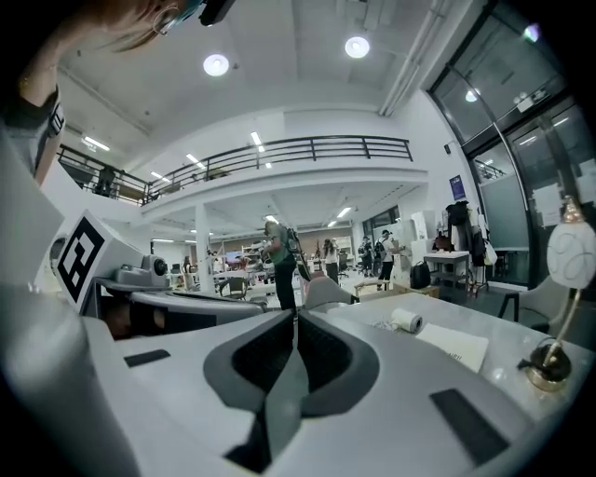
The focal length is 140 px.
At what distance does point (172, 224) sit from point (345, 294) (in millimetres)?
5543

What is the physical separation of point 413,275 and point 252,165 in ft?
12.457

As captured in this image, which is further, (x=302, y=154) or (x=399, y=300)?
(x=302, y=154)

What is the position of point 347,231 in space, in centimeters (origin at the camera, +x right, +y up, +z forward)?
(209.9, 46.0, 563.7)

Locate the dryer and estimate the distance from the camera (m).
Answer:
[406,320], 0.417 m

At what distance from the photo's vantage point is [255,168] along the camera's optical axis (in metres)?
2.927

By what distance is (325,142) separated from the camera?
2.838 m

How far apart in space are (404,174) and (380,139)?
111.6 cm

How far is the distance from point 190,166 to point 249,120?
81.54 inches

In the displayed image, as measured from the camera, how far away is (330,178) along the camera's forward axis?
101.12 inches

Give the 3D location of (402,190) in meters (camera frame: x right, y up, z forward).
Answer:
(2.981, 1.473, 3.298)

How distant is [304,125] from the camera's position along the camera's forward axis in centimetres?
297.8

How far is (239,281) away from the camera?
2.520 meters

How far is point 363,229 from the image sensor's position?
5.291m

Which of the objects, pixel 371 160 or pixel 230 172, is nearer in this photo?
pixel 371 160

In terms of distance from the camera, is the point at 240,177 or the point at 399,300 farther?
the point at 240,177

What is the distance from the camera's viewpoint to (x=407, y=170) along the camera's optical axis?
2.468 metres

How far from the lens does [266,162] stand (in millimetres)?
2770
